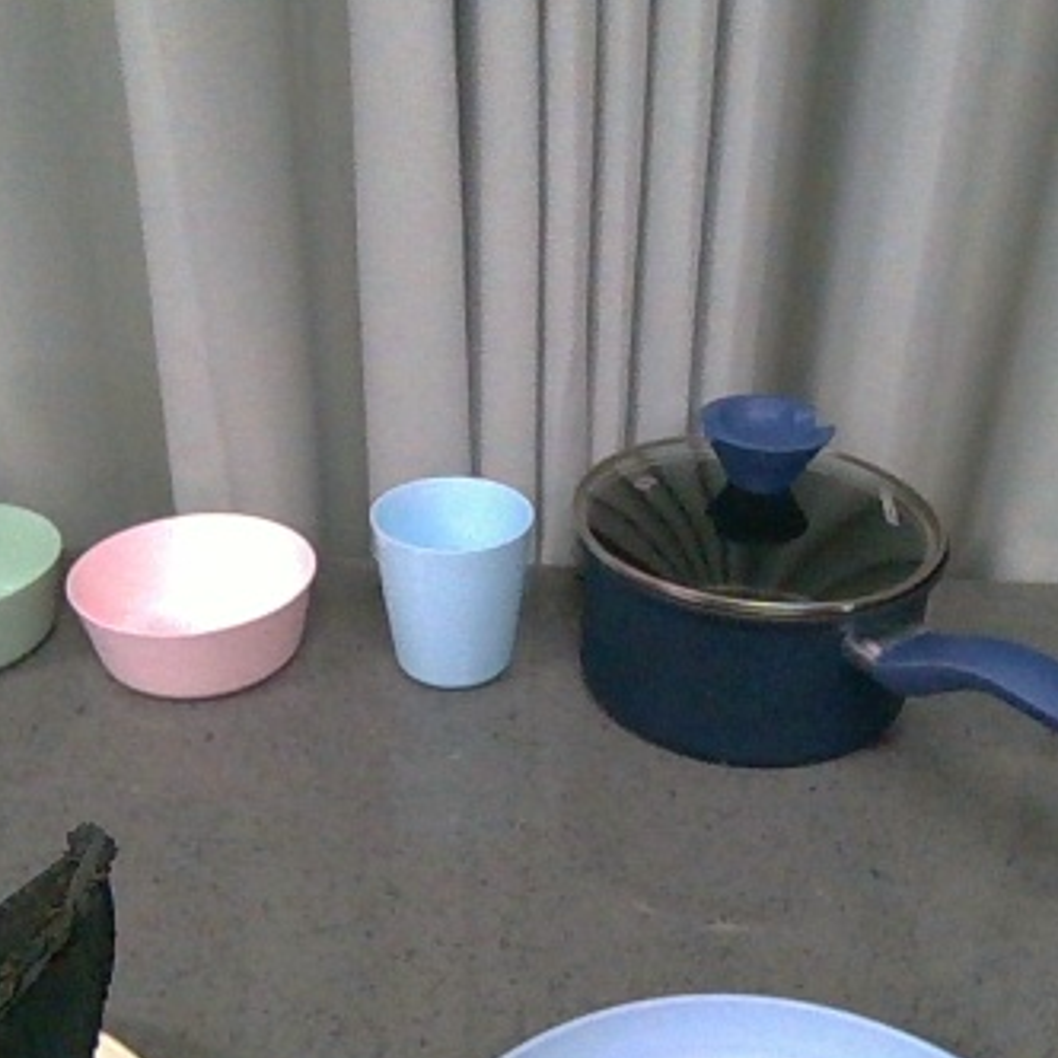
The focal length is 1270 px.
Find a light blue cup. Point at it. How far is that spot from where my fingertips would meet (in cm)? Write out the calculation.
Where the fingertips would meet: at (623, 890), depth ≈ 10.0 cm
Light blue cup: at (441, 623), depth ≈ 57.6 cm
Forward = object depth - fingertip depth = 57.6 - 10.0 = 47.6 cm
Right of the fingertips ≈ -4.5 cm
Down from the fingertips ≈ -1.4 cm
Total distance = √(forward² + right² + down²) = √(47.6² + (-4.5)² + (-1.4)²) = 47.8 cm
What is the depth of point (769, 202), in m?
0.59
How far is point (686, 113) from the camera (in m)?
0.56
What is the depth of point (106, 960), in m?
0.10
